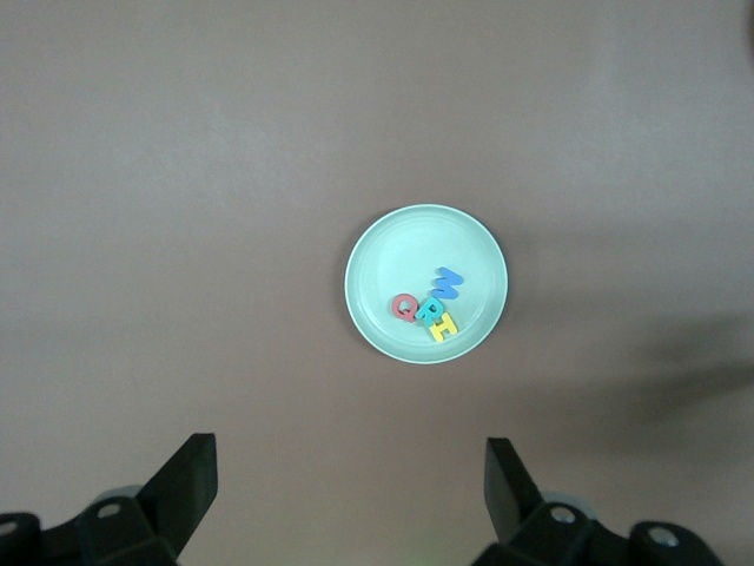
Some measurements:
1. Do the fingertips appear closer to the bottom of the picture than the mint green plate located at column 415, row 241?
Yes
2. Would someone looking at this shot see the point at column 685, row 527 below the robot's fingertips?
Yes
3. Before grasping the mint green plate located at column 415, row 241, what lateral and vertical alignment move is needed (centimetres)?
5.3 centimetres right and 8.5 centimetres up
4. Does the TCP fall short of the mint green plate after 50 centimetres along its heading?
No
